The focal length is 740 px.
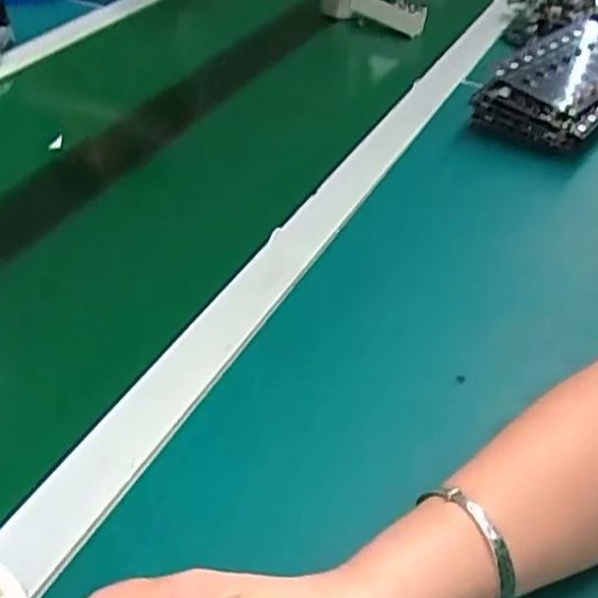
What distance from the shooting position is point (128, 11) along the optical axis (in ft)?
4.13

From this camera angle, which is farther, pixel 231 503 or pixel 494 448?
pixel 231 503

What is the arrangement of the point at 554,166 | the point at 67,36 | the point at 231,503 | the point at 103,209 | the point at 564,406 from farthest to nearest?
the point at 103,209, the point at 67,36, the point at 554,166, the point at 231,503, the point at 564,406

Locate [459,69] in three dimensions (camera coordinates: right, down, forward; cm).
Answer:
(18.3, -26.1, 82.9)

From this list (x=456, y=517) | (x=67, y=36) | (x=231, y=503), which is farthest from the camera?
(x=67, y=36)

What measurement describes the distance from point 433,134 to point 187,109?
600 millimetres

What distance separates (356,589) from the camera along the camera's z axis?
0.29m

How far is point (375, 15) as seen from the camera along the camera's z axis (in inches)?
37.05

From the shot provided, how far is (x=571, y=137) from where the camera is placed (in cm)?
66.8

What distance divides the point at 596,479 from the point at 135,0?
111.3 centimetres

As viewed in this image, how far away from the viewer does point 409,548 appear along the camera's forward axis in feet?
1.03

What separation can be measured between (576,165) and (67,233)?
1251 millimetres

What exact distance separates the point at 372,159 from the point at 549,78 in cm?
18.9

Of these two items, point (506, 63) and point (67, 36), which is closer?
point (506, 63)

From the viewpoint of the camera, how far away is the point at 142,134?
1.21m

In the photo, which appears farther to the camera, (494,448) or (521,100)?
(521,100)

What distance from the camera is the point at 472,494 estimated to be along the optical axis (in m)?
0.34

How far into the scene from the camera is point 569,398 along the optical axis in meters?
0.37

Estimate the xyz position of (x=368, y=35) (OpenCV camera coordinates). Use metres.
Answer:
(0.090, -0.337, 0.932)

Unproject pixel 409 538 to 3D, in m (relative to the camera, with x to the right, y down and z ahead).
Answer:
(0.047, 0.102, 0.320)

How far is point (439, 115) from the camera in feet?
2.39

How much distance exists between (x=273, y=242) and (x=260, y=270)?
29 mm

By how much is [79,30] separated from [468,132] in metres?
0.95
